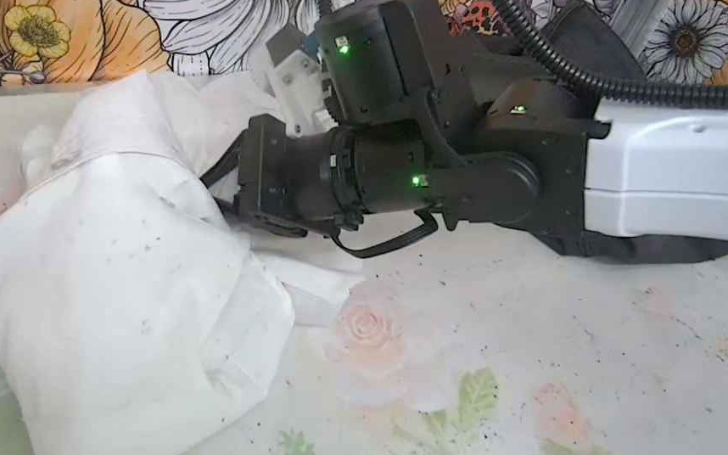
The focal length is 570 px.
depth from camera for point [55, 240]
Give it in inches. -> Its depth is about 12.6 in.
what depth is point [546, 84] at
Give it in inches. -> It's roughly 12.7 in from the lens.
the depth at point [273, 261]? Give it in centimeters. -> About 39.7 cm.
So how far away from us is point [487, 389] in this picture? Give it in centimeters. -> About 45.2 cm from the camera.
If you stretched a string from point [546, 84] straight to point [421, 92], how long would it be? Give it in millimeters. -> I'd say 72 mm.
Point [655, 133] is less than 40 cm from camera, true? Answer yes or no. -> yes
